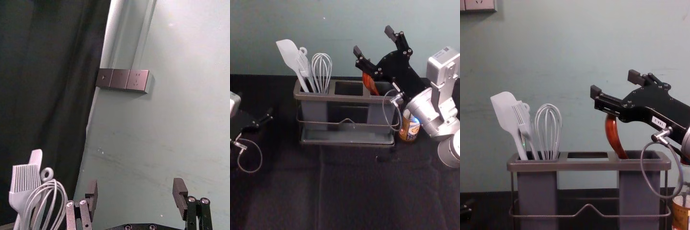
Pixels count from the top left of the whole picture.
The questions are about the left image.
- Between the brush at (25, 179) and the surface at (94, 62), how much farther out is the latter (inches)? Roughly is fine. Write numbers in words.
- twenty-six inches
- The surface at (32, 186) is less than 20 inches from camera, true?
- yep
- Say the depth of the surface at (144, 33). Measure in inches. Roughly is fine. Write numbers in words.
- thirty-two inches
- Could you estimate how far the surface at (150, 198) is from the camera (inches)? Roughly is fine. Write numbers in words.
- twenty-eight inches
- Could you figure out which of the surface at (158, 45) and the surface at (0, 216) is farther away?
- the surface at (158, 45)
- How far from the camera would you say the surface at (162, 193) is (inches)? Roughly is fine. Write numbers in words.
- twenty-seven inches
